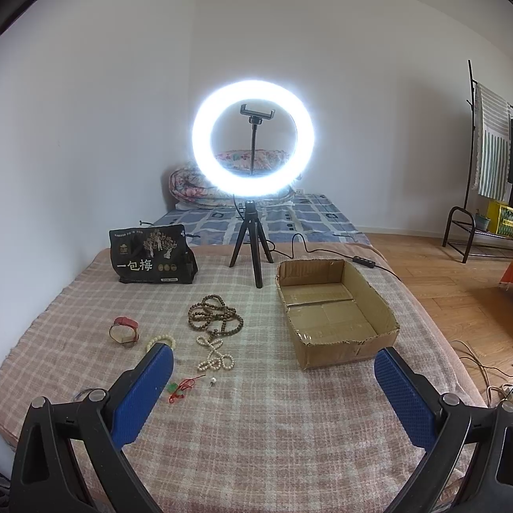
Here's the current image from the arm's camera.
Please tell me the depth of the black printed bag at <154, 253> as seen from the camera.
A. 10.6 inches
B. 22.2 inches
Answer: B
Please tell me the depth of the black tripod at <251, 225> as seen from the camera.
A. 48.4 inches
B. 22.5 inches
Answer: B
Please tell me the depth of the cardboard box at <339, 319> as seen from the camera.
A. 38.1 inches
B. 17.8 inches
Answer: B
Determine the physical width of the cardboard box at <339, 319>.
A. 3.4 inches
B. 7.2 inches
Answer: B
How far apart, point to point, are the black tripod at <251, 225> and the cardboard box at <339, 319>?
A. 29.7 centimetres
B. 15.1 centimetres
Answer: A
